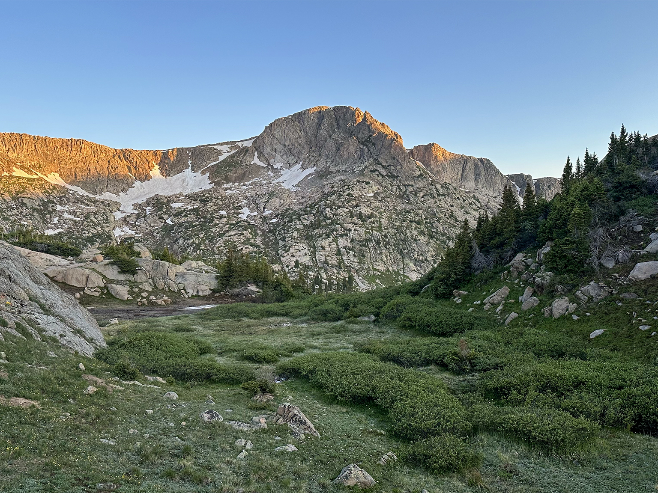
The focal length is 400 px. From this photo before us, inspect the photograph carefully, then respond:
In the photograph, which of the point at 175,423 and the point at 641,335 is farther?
the point at 641,335

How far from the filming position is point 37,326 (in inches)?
865

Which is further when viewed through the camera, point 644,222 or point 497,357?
point 644,222

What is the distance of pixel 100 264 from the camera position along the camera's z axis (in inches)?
2982

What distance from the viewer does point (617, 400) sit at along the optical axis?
15663 mm

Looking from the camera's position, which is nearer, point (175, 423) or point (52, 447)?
point (52, 447)

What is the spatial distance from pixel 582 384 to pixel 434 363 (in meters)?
9.05

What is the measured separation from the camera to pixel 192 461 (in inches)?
419

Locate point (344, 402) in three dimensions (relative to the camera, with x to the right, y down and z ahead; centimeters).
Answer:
(67, 747, 1908)

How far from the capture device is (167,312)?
6314cm

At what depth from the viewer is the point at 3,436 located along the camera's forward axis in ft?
33.1

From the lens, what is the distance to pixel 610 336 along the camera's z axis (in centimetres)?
2412

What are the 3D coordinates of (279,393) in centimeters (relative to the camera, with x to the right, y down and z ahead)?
(-255, 749, 1996)

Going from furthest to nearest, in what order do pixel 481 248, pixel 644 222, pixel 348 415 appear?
pixel 481 248, pixel 644 222, pixel 348 415

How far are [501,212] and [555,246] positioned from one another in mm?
18570

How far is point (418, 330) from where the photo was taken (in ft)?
119

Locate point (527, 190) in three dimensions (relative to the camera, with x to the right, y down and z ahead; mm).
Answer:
(25315, -7219, 52783)

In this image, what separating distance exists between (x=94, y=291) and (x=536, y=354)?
7138 centimetres

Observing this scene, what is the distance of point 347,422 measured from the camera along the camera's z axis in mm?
16245

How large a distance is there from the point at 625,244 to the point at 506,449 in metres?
24.6

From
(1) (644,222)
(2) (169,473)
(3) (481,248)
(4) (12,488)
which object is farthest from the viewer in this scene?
(3) (481,248)

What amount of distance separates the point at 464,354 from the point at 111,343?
2514 centimetres

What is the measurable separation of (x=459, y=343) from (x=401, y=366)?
4655mm
